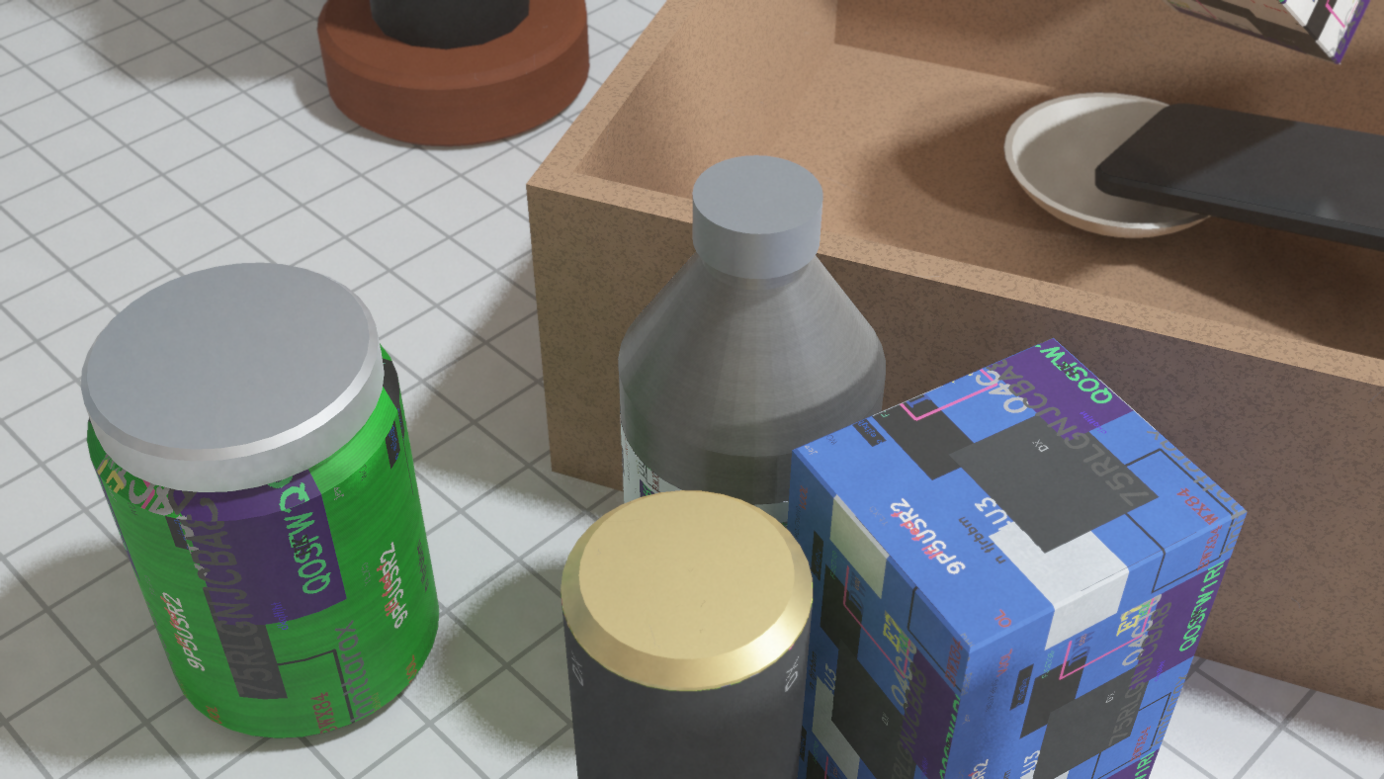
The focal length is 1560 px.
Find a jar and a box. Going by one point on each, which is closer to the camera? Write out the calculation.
Jar: at (265, 494), depth ≈ 38.4 cm
Box: at (1002, 580), depth ≈ 32.7 cm
Depths: 32.7 < 38.4
Closer to the camera: box
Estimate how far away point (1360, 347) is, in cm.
57.1
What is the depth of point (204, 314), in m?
0.407
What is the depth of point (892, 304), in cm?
42.7
